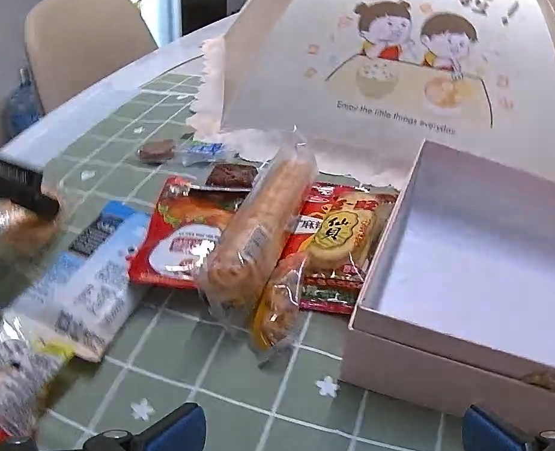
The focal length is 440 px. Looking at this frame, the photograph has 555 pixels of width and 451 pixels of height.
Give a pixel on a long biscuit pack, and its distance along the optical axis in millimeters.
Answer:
(261,222), 290 millimeters

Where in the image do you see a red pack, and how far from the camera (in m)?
[184, 239], 0.315 m

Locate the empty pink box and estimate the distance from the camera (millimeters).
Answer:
[447, 377], 213 millimeters

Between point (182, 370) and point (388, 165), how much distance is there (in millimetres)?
273

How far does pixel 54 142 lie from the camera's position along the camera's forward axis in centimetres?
50.1

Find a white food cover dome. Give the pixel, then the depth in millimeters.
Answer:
[416,48], 409 millimeters

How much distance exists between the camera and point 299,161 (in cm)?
36.1

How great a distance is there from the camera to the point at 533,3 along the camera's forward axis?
378mm

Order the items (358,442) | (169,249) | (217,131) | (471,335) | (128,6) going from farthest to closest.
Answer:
(128,6), (217,131), (169,249), (471,335), (358,442)

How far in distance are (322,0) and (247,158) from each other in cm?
18.9

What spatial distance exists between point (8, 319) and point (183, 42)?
0.689 meters

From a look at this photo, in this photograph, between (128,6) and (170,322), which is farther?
(128,6)

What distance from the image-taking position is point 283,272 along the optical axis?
290 millimetres

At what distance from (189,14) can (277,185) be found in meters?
3.532

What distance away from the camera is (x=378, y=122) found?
42.5 cm

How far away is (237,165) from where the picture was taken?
1.376ft

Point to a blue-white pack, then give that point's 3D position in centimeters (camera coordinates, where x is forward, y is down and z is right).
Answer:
(92, 275), at (29.8, 3.1, -13.2)

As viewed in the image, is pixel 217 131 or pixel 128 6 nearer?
pixel 217 131

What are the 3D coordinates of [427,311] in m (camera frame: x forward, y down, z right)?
(0.293, 0.058, 0.103)

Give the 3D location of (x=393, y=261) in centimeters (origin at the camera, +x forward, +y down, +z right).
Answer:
(32.8, 2.6, 8.7)

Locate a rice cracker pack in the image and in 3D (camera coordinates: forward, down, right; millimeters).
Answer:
[339,235], at (300, 6, 41)

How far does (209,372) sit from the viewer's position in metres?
0.257

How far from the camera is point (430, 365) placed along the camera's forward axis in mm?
213
